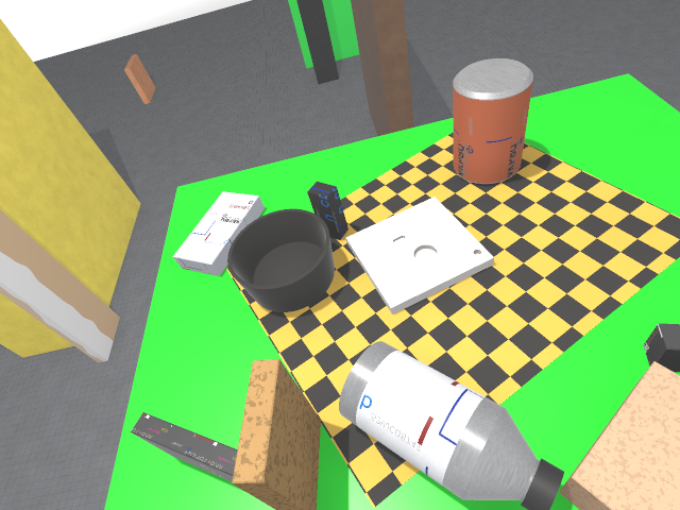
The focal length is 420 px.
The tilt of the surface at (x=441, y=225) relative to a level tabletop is 0°.
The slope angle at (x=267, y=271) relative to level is 0°.
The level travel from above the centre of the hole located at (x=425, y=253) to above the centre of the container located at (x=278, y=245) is 0.139 meters.
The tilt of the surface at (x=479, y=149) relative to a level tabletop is 90°.
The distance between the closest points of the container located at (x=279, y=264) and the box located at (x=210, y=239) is 0.034 meters.
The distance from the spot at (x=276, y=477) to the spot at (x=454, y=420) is 0.109 meters.
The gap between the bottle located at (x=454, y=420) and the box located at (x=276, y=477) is 0.022 meters.
